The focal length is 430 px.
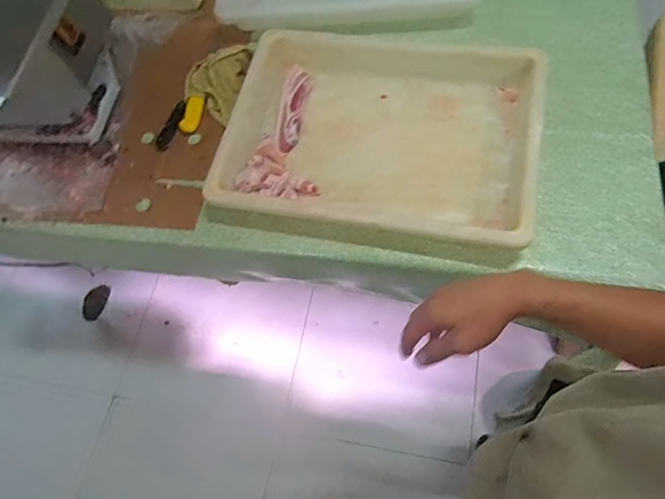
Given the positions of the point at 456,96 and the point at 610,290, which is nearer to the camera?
the point at 610,290

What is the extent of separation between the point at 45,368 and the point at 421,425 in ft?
4.46

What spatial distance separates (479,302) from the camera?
41.3 cm

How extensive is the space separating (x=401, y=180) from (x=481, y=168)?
15.4 centimetres

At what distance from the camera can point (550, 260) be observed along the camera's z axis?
719 millimetres

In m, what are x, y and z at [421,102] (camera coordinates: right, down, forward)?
(0.187, -0.304, 0.875)

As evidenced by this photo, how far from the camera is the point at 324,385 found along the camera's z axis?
1428mm

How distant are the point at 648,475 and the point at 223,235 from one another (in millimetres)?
741

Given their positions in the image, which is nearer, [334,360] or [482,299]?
[482,299]

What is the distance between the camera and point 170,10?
1086mm

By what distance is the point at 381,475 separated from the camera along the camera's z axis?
50.81 inches

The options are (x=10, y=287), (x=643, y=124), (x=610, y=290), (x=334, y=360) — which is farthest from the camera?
(x=10, y=287)

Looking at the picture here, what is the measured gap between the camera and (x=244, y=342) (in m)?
1.52

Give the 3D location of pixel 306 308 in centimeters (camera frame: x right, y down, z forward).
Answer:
(-8.5, 20.5, 150.9)

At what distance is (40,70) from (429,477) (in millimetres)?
1379

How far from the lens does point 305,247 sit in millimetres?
803

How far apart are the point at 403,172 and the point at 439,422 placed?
885 millimetres

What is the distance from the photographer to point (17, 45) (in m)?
0.75

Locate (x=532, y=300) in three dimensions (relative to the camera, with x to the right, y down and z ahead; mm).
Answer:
(191, 48, 393)

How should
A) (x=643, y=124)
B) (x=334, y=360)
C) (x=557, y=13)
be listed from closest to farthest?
(x=643, y=124) → (x=557, y=13) → (x=334, y=360)

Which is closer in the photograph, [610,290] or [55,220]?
[610,290]

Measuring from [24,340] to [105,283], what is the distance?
13.47 inches

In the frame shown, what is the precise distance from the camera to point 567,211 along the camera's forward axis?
29.18 inches
